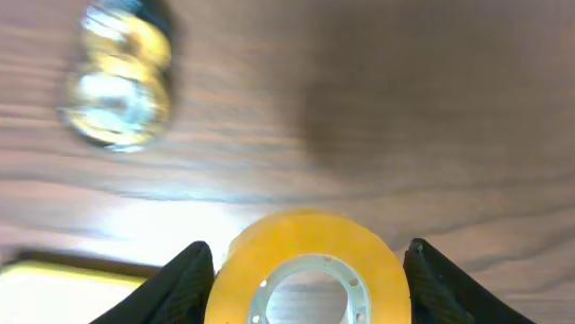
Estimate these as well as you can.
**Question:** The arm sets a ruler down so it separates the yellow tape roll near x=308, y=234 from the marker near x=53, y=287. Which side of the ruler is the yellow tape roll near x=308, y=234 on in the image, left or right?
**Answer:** right

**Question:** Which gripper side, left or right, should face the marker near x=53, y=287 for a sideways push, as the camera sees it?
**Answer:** left

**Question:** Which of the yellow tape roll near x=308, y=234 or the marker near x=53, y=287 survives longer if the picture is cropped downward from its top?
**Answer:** the marker

